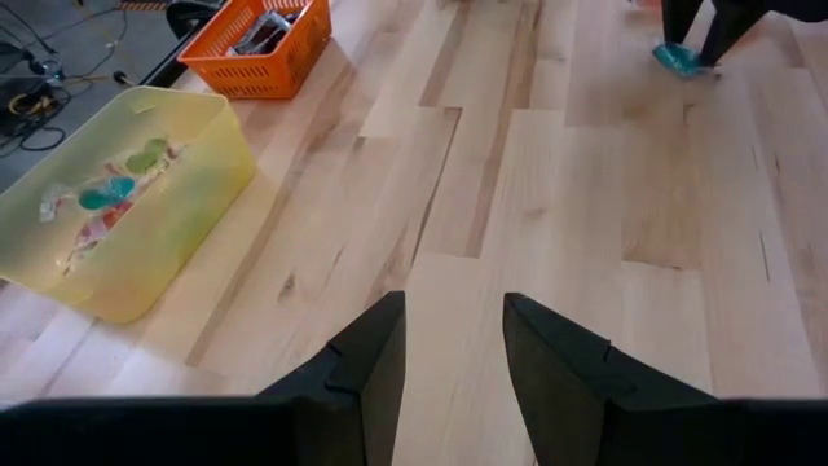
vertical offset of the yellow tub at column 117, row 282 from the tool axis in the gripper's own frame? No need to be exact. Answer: down by 0.07 metres
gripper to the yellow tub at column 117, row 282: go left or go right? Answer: left
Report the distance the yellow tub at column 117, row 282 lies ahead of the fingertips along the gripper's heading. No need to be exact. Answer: about 0.15 metres
